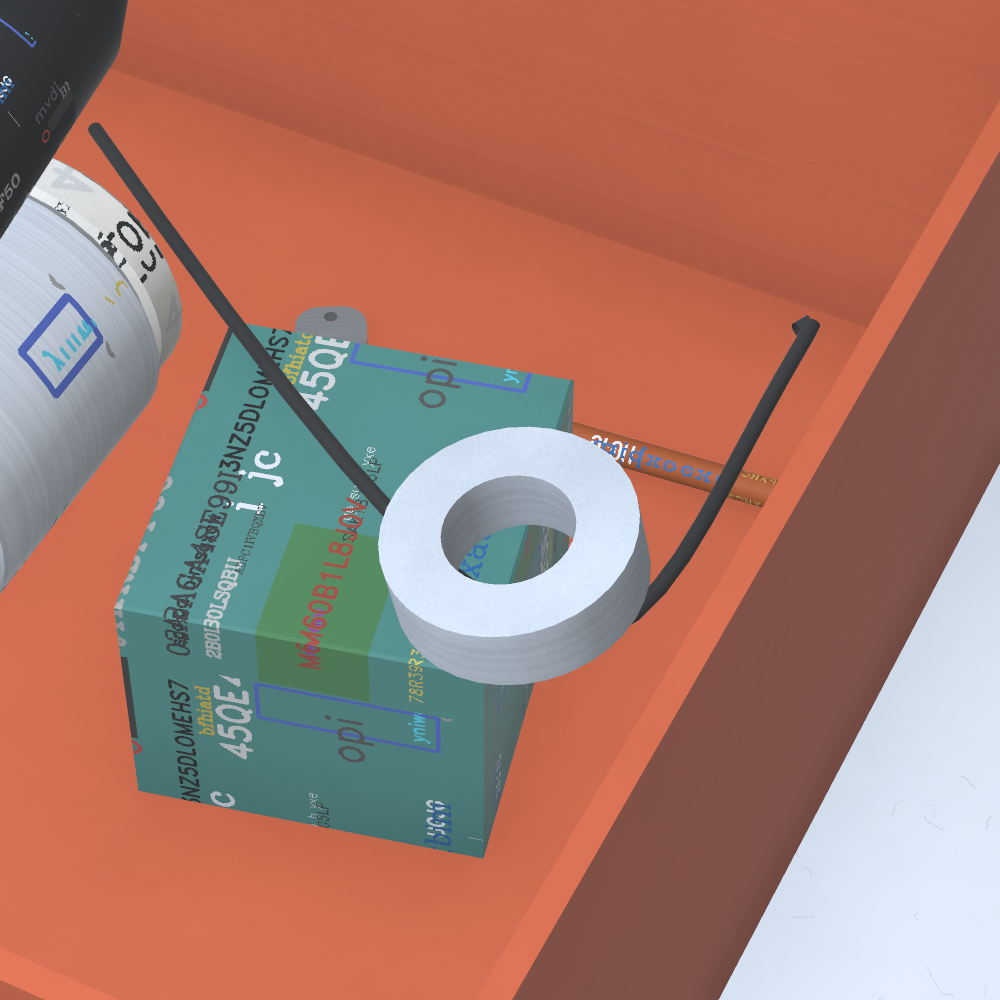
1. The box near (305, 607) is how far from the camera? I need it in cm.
78.6 centimetres
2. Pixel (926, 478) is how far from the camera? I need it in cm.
82.4 centimetres
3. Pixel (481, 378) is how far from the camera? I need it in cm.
83.8 centimetres
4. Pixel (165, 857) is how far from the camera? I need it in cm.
83.0 centimetres
